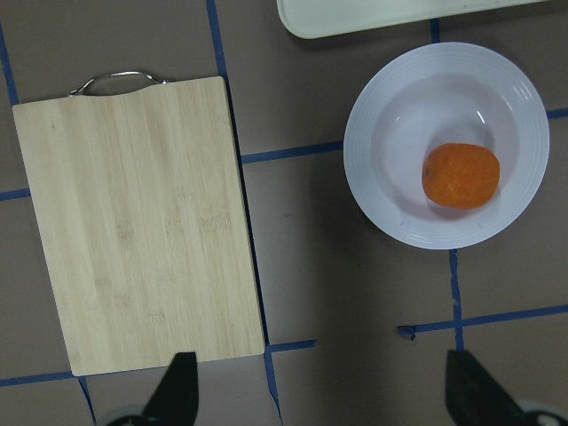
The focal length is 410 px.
- If a lid made to fit the orange at (460, 172) were put over the round plate at (445, 92), would it be too small?
a: yes
b: no
- a
- If the ratio of the length of the orange at (460, 172) to the length of the round plate at (445, 92) were reported as less than 1, would that be an error?
a: no
b: yes
- a
